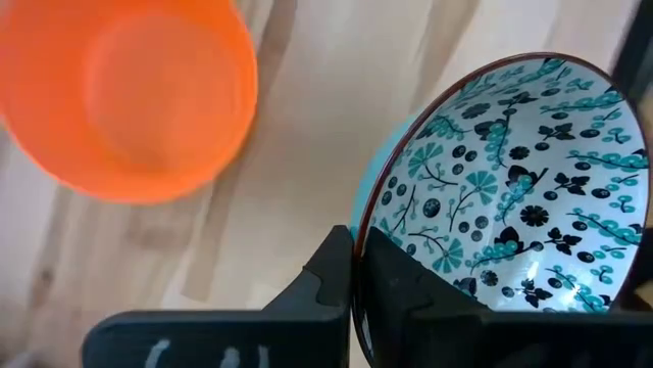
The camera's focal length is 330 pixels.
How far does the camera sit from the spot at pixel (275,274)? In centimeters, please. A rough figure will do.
21 centimeters from the camera.
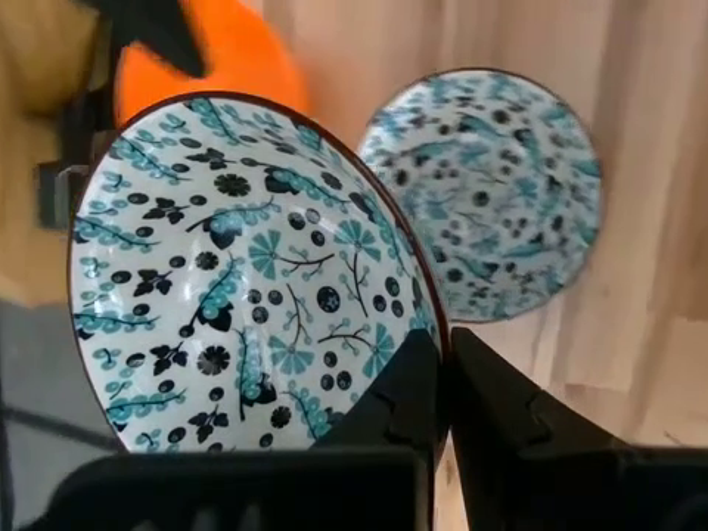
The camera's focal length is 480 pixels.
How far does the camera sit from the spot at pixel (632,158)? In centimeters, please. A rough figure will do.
24 centimeters from the camera.
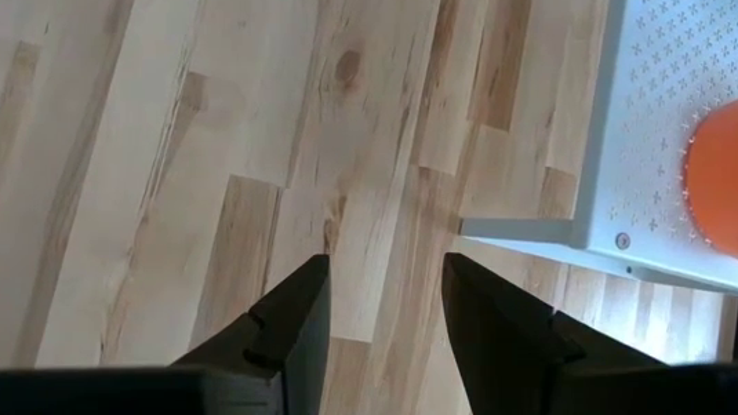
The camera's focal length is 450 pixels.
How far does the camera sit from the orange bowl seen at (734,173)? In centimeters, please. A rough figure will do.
24 centimeters from the camera.
